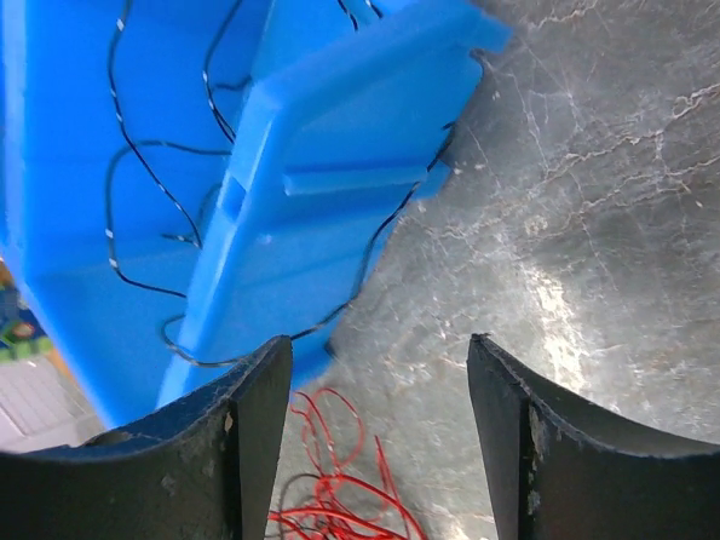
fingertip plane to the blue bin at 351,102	1.6 inches
